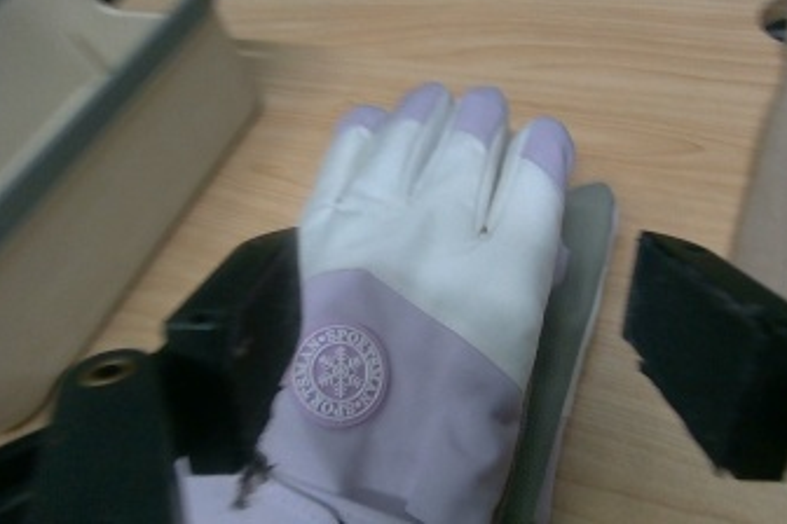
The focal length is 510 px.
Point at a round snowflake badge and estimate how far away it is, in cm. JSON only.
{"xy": [336, 366], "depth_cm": 14.7}
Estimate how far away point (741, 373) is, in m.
0.07
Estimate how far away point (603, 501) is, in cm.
17.7
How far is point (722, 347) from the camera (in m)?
0.07
